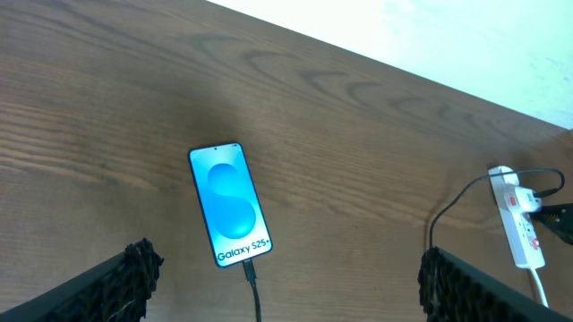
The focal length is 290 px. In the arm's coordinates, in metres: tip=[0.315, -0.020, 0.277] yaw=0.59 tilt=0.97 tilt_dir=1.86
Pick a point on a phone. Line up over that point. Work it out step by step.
Phone: pixel (235, 224)
Spot straight below the gripper: (190, 289)
Error right in the picture ≈ 0.043 m
Error up in the picture ≈ 0.077 m
Picture right, in the arm's axes = (cos(yaw), sin(yaw)) = (cos(0.59), sin(0.59)) = (0.831, 0.556)
Picture up, in the arm's axes = (-sin(yaw), cos(yaw)) = (-0.556, 0.831)
Move = error right * picture right + error up * picture up = 0.043 * (0.831, 0.556) + 0.077 * (-0.556, 0.831) = (-0.007, 0.088) m
New position = tip + move = (0.315, -0.020) + (-0.007, 0.088) = (0.308, 0.068) m
Distance to move = sqrt((-0.007)^2 + 0.088^2) = 0.088 m
Lined up to begin with (within 0.02 m)? 0.088 >= 0.02, so no
